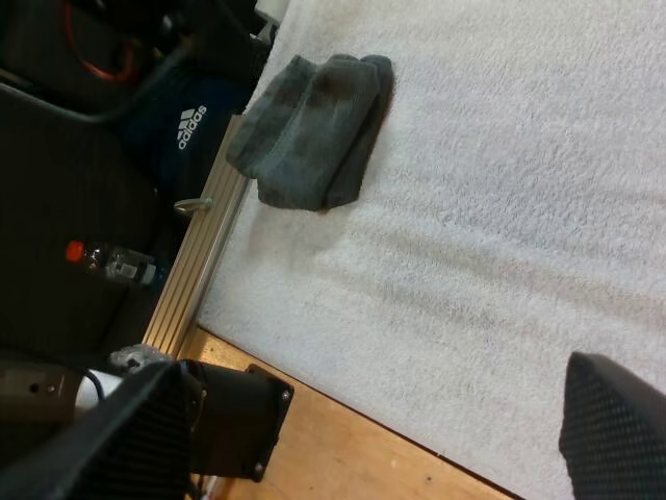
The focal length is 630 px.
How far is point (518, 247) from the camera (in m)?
0.475
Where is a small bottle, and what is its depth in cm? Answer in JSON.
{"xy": [126, 266], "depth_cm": 196.8}
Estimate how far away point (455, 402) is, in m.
0.478
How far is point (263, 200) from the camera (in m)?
0.766
